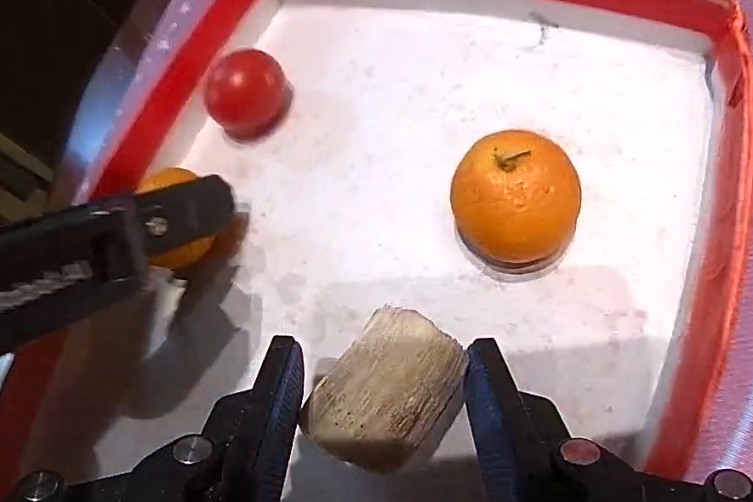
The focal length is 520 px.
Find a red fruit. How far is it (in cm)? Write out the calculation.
Location: (247, 94)
Edges: (216, 120), (276, 63)
Apparent span = √((276 − 216)² + (120 − 63)²) = 83 px
Actual span ≈ 3.1 cm
Distance = focal length × actual span ÷ apparent span = 520 × 3.1 ÷ 83 = 19.4 cm
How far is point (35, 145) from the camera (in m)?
0.984
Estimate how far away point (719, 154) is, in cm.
12.7
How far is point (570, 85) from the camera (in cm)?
16.1
